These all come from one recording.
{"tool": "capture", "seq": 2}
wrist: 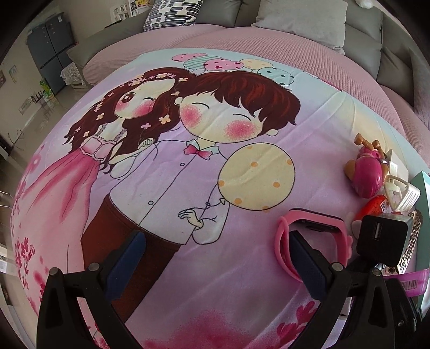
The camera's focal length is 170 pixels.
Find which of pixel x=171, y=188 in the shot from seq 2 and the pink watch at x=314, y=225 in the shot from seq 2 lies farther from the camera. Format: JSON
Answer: {"estimate": "pixel x=171, y=188 in the shot from seq 2"}
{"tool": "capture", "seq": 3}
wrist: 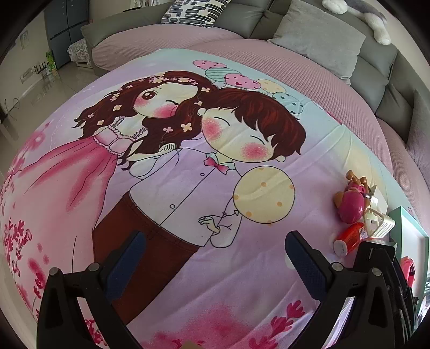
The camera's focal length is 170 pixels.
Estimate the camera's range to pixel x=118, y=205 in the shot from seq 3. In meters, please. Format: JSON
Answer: {"estimate_m": 0.130}
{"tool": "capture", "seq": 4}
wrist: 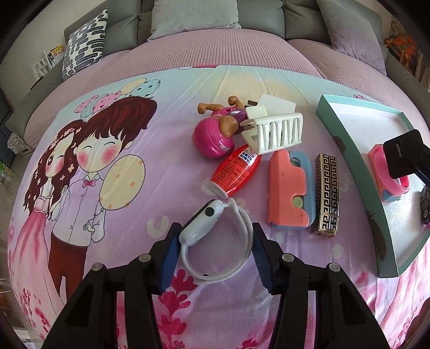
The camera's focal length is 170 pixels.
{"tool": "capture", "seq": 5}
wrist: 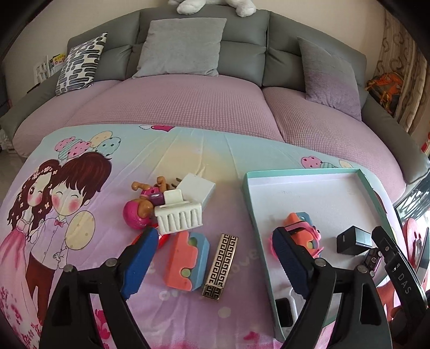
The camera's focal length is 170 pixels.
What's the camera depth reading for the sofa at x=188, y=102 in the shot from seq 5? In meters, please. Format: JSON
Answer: {"estimate_m": 0.425}
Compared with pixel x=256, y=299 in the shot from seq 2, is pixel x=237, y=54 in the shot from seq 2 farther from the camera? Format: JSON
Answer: {"estimate": true}
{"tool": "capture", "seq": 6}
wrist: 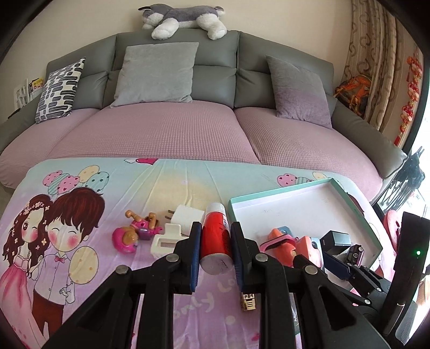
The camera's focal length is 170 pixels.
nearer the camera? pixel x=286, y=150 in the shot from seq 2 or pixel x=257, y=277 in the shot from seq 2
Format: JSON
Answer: {"estimate": "pixel x=257, y=277 in the shot from seq 2"}
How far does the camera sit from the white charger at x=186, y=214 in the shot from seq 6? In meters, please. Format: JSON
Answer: {"estimate_m": 0.242}
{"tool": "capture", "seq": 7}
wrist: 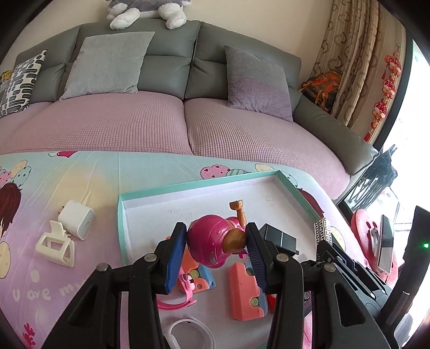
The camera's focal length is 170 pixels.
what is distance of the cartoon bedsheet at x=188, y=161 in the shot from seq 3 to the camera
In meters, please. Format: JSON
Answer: {"estimate_m": 0.161}
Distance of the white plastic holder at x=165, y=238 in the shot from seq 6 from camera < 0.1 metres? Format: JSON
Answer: {"estimate": false}
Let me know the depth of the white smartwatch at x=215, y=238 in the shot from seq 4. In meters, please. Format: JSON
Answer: {"estimate_m": 0.127}
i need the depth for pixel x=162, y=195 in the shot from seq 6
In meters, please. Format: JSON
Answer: {"estimate_m": 0.288}
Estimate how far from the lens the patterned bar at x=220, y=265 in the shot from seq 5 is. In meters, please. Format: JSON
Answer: {"estimate_m": 0.166}
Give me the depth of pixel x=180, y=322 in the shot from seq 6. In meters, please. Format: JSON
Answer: {"estimate_m": 0.148}
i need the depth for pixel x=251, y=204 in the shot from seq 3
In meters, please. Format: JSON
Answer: {"estimate_m": 0.149}
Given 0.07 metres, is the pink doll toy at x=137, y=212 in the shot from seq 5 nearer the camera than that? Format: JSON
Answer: {"estimate": false}
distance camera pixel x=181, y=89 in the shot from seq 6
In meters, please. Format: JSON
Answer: {"estimate_m": 0.659}
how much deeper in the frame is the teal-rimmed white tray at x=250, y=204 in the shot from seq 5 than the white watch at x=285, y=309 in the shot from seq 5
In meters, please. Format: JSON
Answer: {"estimate_m": 0.083}
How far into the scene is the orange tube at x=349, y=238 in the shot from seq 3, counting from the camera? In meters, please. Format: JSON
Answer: {"estimate_m": 0.125}
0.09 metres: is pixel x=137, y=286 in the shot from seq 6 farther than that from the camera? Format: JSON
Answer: {"estimate": false}
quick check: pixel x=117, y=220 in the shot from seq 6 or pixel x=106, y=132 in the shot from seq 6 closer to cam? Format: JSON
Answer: {"estimate": "pixel x=117, y=220 in the shot from seq 6"}
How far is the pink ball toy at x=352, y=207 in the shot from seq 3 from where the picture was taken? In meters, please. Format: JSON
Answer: {"estimate_m": 0.128}
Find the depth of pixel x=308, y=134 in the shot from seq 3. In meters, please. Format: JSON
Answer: {"estimate_m": 0.200}
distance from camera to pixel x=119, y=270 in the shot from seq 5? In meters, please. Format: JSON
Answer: {"estimate_m": 0.064}
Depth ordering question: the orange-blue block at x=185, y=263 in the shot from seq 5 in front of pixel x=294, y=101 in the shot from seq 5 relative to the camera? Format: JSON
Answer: {"estimate": true}
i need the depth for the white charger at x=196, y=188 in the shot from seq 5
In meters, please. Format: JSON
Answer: {"estimate_m": 0.216}
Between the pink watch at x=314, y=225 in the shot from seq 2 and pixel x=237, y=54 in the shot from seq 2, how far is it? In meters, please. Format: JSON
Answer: {"estimate_m": 0.319}
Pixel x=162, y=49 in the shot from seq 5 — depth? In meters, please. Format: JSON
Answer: {"estimate_m": 0.531}
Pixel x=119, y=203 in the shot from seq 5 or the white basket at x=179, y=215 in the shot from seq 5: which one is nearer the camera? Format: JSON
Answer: {"estimate": "white basket at x=179, y=215 in the shot from seq 5"}
